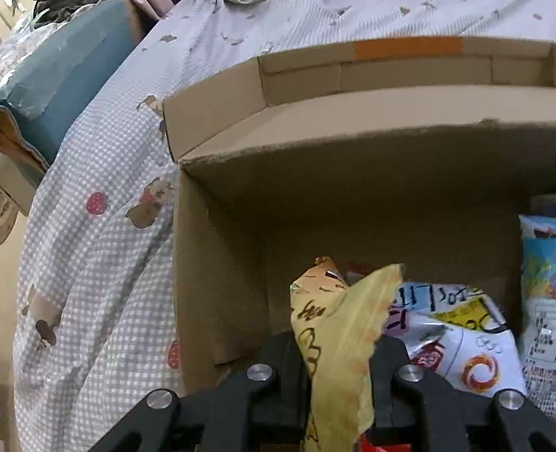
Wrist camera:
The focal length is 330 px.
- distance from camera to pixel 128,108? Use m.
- 0.364 m
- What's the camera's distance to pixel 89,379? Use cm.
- 23.2 cm
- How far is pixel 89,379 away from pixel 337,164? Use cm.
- 27.3 cm
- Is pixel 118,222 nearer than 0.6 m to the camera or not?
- yes
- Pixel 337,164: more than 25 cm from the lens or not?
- no
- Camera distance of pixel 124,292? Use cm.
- 26.7 cm
